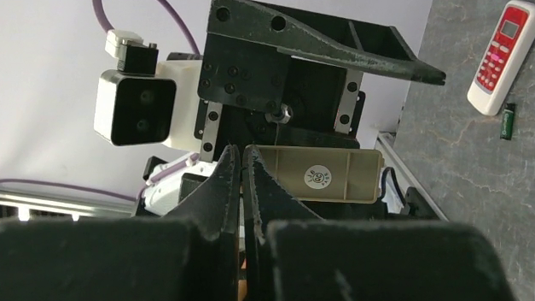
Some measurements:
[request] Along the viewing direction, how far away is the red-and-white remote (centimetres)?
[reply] 42.3 centimeters.
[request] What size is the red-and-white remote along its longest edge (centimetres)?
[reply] 13.4 centimeters.
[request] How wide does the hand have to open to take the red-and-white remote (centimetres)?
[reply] 4.7 centimeters.
